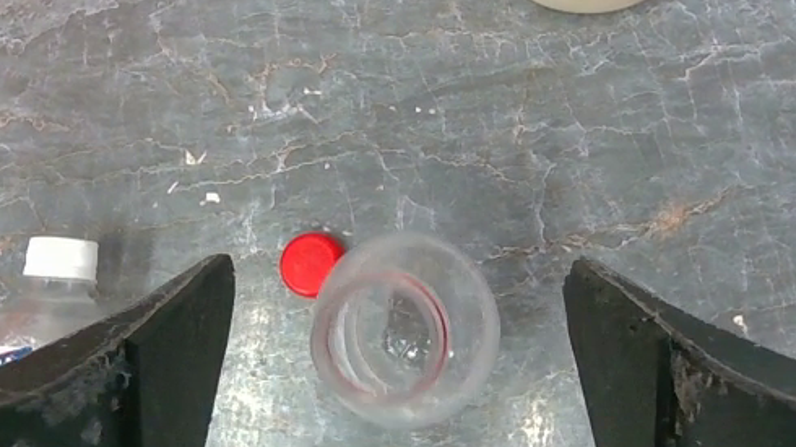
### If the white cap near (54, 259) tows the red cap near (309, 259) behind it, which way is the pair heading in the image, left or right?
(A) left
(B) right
A

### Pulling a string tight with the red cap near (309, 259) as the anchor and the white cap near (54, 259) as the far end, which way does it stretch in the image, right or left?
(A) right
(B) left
B

